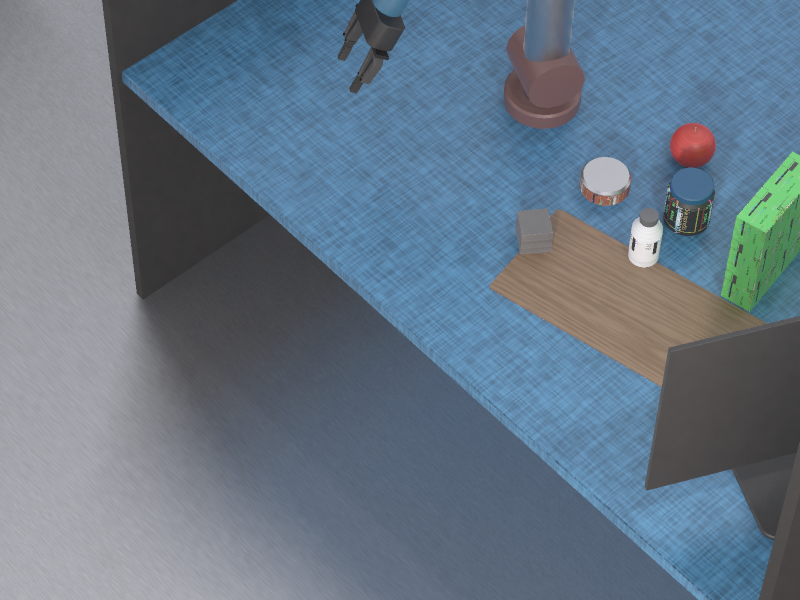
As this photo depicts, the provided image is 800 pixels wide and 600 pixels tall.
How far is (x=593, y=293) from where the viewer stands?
3.946 metres

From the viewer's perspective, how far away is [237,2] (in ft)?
14.214

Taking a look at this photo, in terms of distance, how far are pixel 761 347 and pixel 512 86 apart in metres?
0.958

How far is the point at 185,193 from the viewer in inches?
181.42

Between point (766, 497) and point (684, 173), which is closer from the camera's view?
point (766, 497)

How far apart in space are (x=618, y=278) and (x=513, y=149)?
1.056 feet

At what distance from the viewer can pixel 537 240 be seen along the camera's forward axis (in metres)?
3.966

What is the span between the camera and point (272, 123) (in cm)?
416.0

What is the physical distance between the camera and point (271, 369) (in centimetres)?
464.1

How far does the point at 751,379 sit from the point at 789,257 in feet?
1.904

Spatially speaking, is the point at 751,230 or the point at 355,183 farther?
the point at 355,183

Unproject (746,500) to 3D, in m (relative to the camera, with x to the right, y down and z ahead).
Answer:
(0.529, 0.306, 3.706)

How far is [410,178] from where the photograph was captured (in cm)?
409.0

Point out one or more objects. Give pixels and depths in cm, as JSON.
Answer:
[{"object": "block", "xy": [534, 231], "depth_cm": 395.6}, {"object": "bottle", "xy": [645, 239], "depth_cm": 392.2}]

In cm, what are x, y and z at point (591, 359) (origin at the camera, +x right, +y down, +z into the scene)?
(30.5, 9.5, 386.7)

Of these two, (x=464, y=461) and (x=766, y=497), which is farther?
(x=464, y=461)

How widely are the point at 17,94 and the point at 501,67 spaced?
4.160 ft

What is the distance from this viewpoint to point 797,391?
3499 mm
